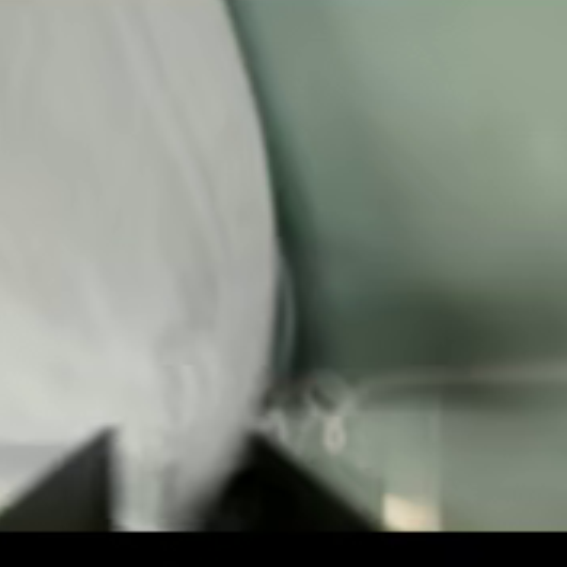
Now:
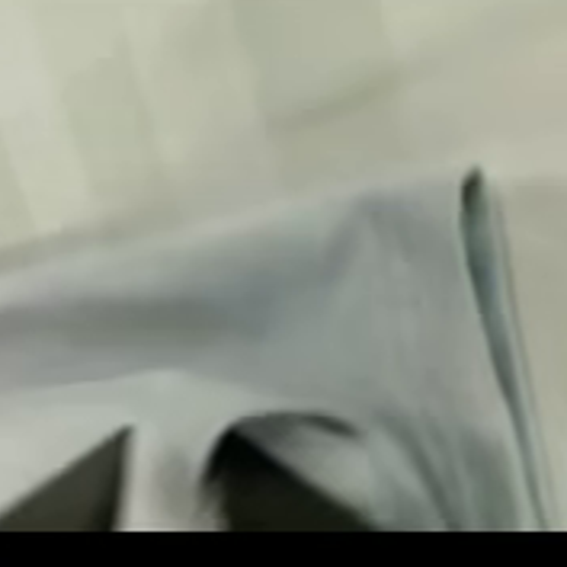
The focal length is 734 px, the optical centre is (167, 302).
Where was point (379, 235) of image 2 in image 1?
out of view
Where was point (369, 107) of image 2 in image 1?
out of view
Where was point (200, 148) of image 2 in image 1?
out of view
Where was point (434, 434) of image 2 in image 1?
out of view
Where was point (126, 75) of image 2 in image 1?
out of view
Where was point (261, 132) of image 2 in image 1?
out of view
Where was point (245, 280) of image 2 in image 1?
out of view
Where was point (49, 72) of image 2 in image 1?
out of view
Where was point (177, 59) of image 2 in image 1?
out of view
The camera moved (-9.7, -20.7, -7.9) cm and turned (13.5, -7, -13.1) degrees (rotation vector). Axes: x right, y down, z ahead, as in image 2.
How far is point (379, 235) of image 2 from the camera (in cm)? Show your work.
Same point in image 1: out of view, so can't triangulate
Depth ≈ 17.8 cm
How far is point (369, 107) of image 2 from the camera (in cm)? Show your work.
Same point in image 1: out of view, so can't triangulate
Depth ≈ 17.7 cm
